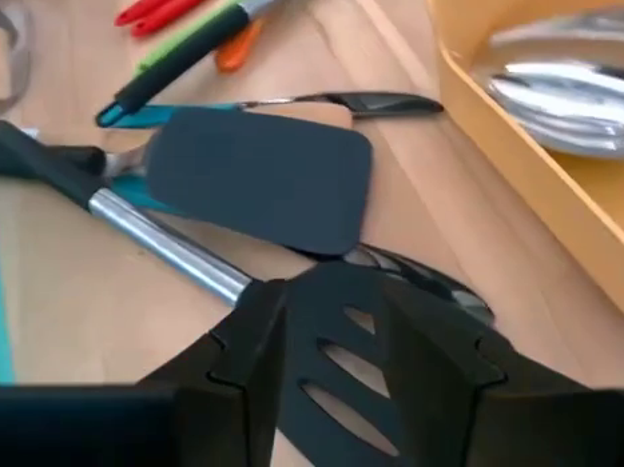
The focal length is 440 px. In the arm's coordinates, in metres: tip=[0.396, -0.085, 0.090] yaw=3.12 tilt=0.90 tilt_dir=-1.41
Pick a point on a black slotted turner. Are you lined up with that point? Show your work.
Black slotted turner: pixel (328, 367)
Where the gripper would land if lowered straight down: (363, 368)
Offset right in the picture ≈ -0.015 m
Offset up in the picture ≈ 0.001 m
Picture right, in the arm's axes = (cos(yaw), sin(yaw)) = (cos(3.12), sin(3.12)) = (-1.000, 0.022)
Picture up, in the arm's axes = (-sin(yaw), cos(yaw)) = (-0.022, -1.000)
Move = offset right × picture right + offset up × picture up = -0.015 × (-1.000, 0.022) + 0.001 × (-0.022, -1.000) = (0.015, -0.001) m
Goal = tip + move = (0.396, -0.085) + (0.015, -0.001) = (0.411, -0.086) m
Length of the move = √(0.015² + (-0.001)²) = 0.015 m
Lined up (within 0.02 m)? 0.015 < 0.02, so yes
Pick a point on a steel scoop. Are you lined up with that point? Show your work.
Steel scoop: pixel (591, 79)
Where the gripper would land if lowered straight down: (363, 368)
Offset right in the picture ≈ 0.116 m
Offset up in the picture ≈ 0.121 m
Picture right, in the arm's axes = (cos(yaw), sin(yaw)) = (cos(3.12), sin(3.12)) = (-1.000, 0.022)
Picture up, in the arm's axes = (-sin(yaw), cos(yaw)) = (-0.022, -1.000)
Move = offset right × picture right + offset up × picture up = 0.116 × (-1.000, 0.022) + 0.121 × (-0.022, -1.000) = (-0.119, -0.118) m
Goal = tip + move = (0.396, -0.085) + (-0.119, -0.118) = (0.277, -0.203) m
Length of the move = √((-0.119)² + (-0.118)²) = 0.168 m
Lined up (within 0.02 m)? 0.168 ≥ 0.02, so no
